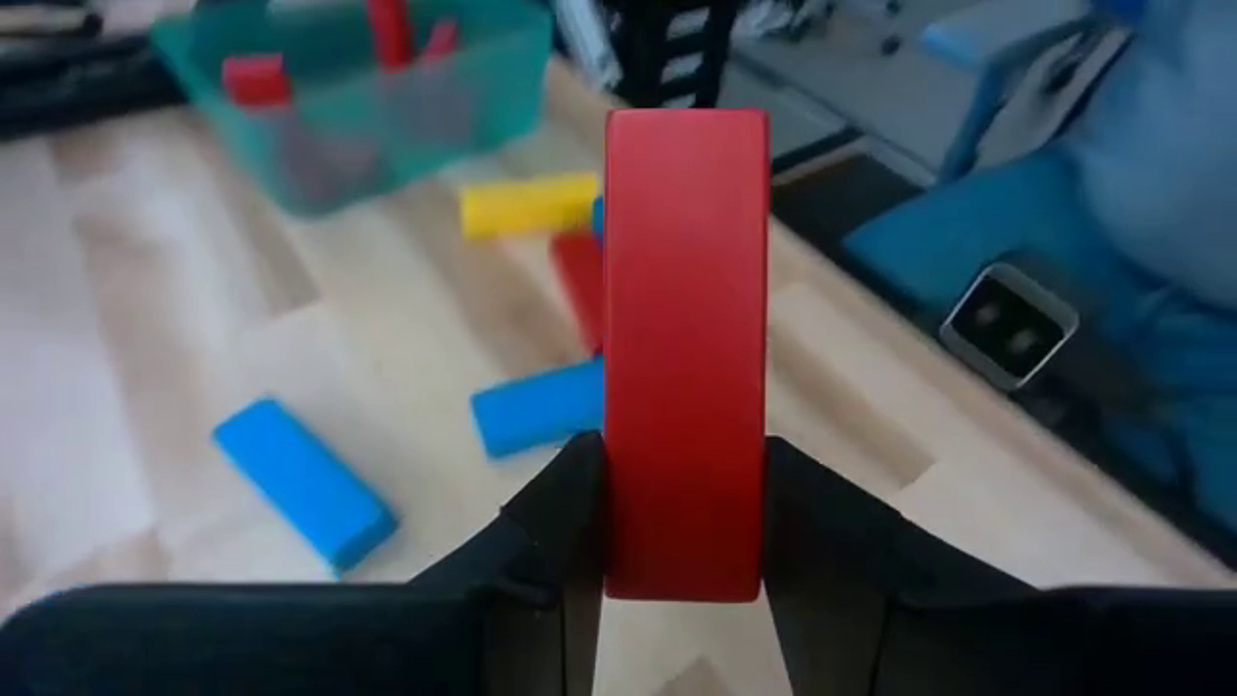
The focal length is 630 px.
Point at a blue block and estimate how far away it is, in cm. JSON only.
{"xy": [323, 499], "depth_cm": 21.6}
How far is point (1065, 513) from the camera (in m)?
0.25
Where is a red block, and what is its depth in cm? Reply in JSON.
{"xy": [685, 153], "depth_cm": 9.3}
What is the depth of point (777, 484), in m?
0.09
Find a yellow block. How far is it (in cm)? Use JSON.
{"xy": [544, 203], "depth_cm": 33.1}
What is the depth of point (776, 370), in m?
0.29
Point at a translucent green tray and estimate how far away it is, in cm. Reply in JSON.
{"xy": [375, 126], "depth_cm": 31.8}
